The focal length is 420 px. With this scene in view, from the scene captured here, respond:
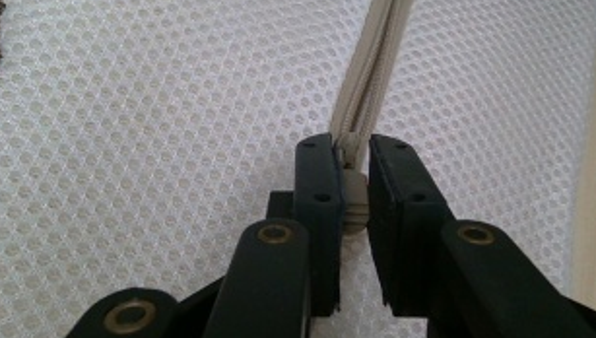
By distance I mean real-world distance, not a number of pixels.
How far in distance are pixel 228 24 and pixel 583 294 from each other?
14.2cm

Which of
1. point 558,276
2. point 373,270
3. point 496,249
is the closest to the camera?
point 496,249

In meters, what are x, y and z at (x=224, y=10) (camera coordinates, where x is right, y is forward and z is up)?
(-0.022, 0.131, 0.048)

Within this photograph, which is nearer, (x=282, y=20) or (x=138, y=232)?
(x=138, y=232)

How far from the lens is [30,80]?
4.45 inches

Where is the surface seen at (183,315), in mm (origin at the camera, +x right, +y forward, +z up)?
(-17, 65, -22)

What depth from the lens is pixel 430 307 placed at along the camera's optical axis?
0.260 feet

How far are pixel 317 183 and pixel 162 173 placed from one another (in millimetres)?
50

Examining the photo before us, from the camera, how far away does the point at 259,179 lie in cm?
12.0

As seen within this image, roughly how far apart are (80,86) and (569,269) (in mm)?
157

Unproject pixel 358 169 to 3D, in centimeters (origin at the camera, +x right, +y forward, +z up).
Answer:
(1.6, 11.1, 0.0)

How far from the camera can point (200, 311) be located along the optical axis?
6.9 centimetres

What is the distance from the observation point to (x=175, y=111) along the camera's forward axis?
0.120 meters

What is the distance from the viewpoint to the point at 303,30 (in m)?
0.135

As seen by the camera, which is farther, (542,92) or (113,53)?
(542,92)

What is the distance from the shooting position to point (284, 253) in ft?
0.223

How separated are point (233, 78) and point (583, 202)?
0.408 ft

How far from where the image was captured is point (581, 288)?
13.1cm

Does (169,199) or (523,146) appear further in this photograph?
(523,146)

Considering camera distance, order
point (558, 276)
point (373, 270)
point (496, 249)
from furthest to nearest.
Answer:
point (558, 276) > point (373, 270) > point (496, 249)

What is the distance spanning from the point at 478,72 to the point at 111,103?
117mm

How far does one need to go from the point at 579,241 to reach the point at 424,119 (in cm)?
6.7

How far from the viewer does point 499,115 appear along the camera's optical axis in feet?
0.462
